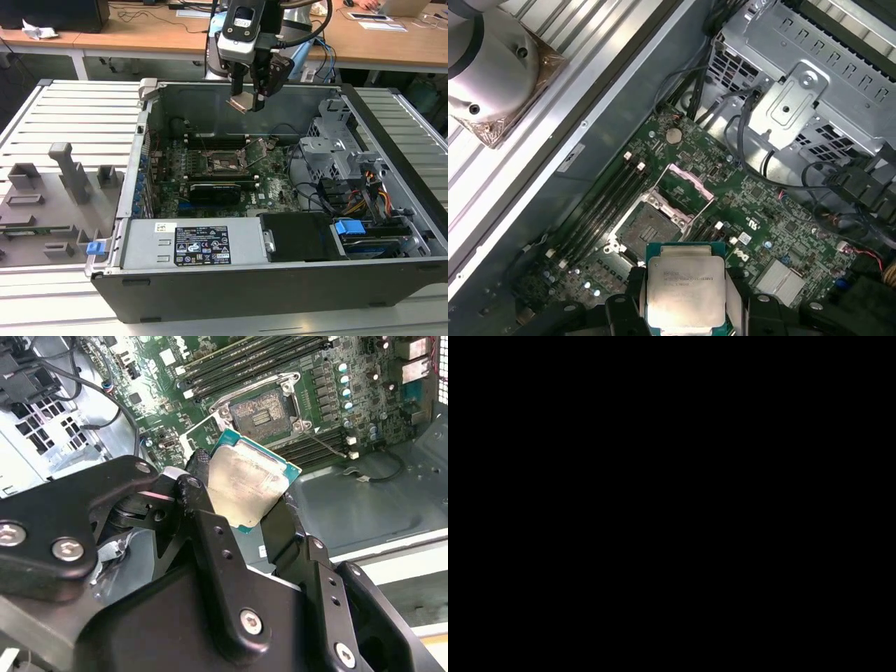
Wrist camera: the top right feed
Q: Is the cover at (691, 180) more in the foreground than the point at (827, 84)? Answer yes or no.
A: no
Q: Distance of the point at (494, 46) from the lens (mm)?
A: 305 mm
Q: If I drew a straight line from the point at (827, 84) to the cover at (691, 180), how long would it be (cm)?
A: 17.5 cm
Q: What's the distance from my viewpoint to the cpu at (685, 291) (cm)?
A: 15.2 cm
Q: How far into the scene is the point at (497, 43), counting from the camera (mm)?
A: 311 mm
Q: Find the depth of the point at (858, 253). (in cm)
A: 33.2 cm
